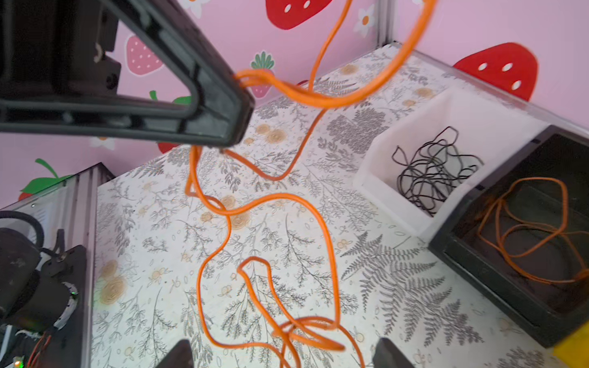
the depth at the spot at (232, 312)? 326 mm
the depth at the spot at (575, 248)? 303 mm
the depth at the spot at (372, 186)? 360 mm
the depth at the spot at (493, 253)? 314 mm
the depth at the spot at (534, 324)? 238 mm
